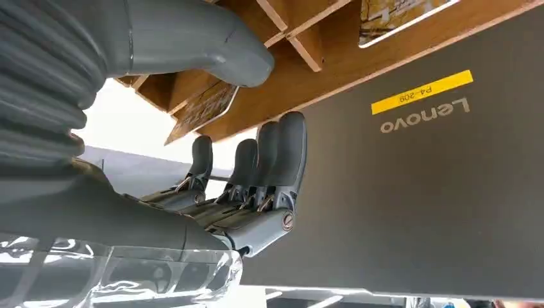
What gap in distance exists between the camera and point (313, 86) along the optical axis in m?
0.15

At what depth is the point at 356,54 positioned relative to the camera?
5.33 inches

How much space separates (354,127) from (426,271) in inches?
5.02

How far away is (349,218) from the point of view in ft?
0.70

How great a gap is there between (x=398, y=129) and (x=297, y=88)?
4.25 inches

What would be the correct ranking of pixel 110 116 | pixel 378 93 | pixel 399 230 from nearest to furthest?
pixel 399 230 < pixel 378 93 < pixel 110 116

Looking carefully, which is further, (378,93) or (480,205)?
(378,93)

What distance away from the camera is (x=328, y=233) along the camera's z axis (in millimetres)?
220

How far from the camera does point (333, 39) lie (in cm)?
14.8

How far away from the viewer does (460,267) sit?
0.16 m

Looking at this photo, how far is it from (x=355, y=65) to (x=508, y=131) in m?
0.12

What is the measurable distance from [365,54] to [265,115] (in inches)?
2.50

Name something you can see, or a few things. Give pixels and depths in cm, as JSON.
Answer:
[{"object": "card", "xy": [204, 110], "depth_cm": 14.8}]

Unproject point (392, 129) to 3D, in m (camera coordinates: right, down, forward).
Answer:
(0.096, -0.021, 0.222)

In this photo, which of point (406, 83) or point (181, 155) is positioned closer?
point (406, 83)

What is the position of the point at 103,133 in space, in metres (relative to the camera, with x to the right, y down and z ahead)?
(-0.291, -0.040, 0.474)

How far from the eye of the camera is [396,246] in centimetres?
18.3

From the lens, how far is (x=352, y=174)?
229 mm
